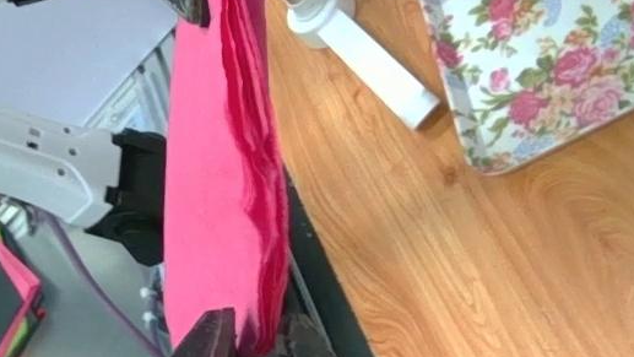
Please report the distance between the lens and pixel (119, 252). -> 80.3 centimeters
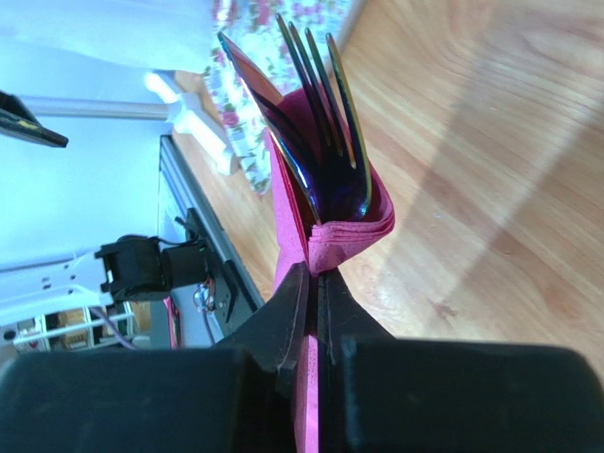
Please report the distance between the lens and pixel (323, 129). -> 11.9 centimeters
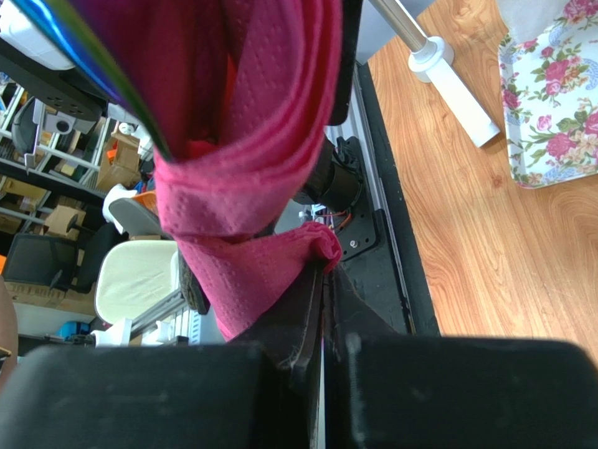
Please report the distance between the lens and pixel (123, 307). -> 144.4 centimeters
